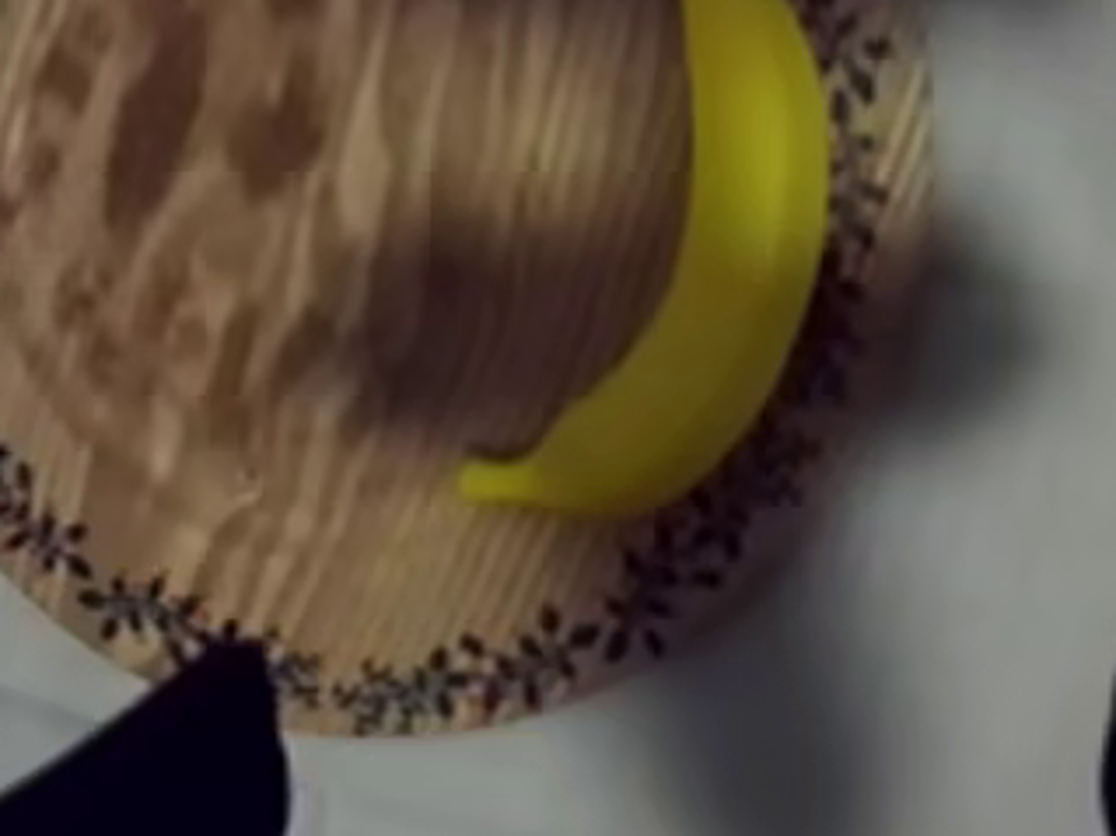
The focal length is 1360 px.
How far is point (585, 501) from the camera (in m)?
0.32
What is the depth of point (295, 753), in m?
0.36
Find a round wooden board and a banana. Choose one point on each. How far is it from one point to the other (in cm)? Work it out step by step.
Round wooden board: pixel (274, 127), depth ≈ 33.5 cm
Banana: pixel (666, 414), depth ≈ 30.2 cm
Gap in the image plane ≈ 12.9 cm
Depth gap = 33.5 − 30.2 = 3.3 cm
Straight-line distance = √(gap in the image plane² + depth gap²) = √(12.9² + 3.3²) = 13.3 cm
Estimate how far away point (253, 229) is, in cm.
33.9
